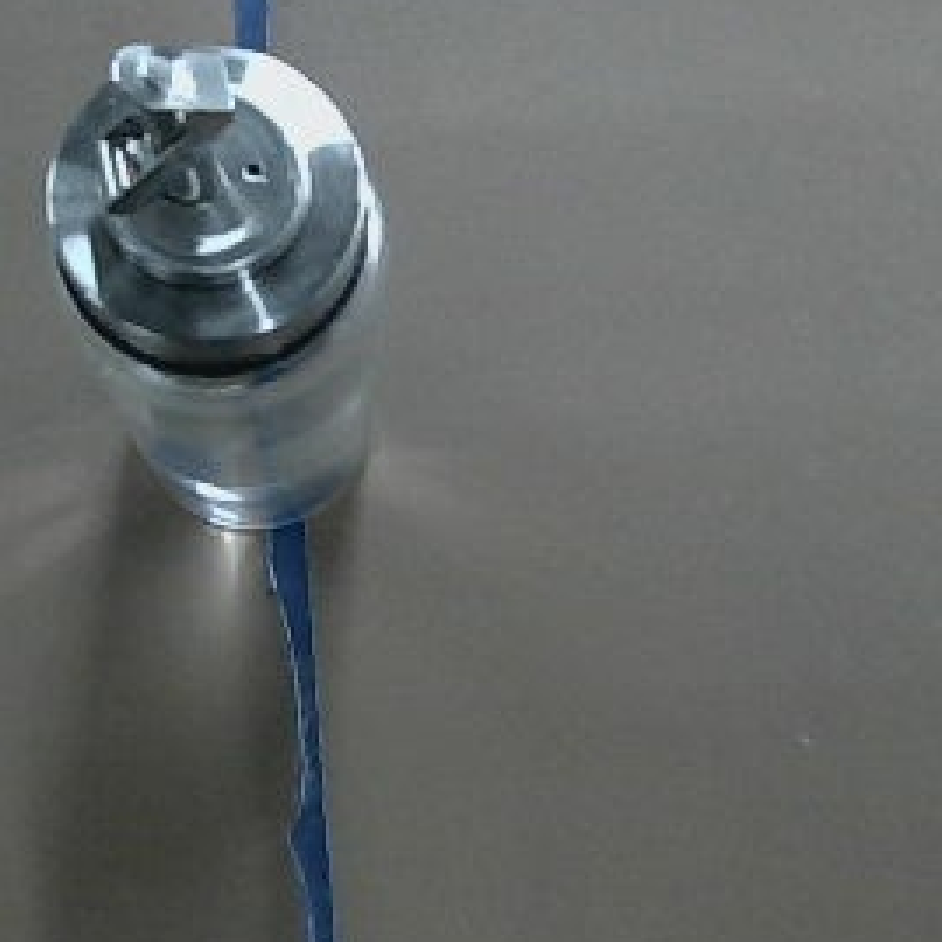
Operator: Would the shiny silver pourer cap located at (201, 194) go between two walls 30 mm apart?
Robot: Nope.
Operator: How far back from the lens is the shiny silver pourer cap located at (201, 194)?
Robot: Depth: 9.8 in.
